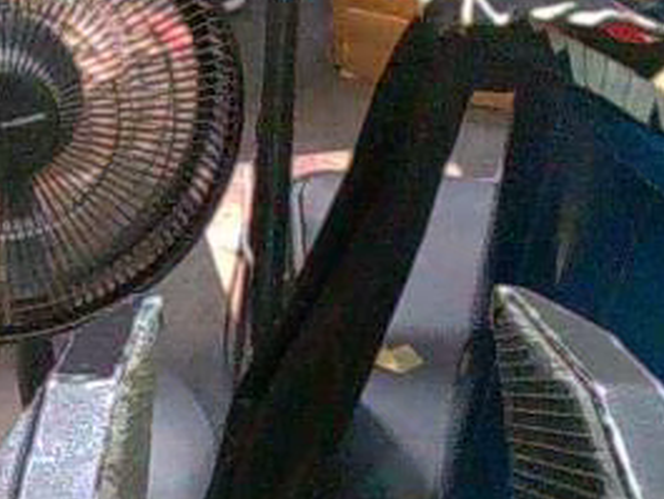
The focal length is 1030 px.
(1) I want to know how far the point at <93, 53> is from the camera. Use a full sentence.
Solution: The point at <93, 53> sits 66.5 centimeters from the camera.
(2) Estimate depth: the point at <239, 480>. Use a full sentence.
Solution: The point at <239, 480> appears at a camera distance of 57.9 centimeters.
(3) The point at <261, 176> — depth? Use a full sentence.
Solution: Seen from the camera, the point at <261, 176> lies at a depth of 61.3 centimeters.
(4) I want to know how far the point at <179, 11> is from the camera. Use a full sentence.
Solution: The range from the camera to the point at <179, 11> is 66.9 centimeters.
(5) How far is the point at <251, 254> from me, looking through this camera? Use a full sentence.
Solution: In this image, the depth of the point at <251, 254> is roughly 64.8 centimeters.
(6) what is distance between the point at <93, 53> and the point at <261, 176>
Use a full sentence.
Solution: The point at <93, 53> and the point at <261, 176> sit about 15.4 centimeters from each other.
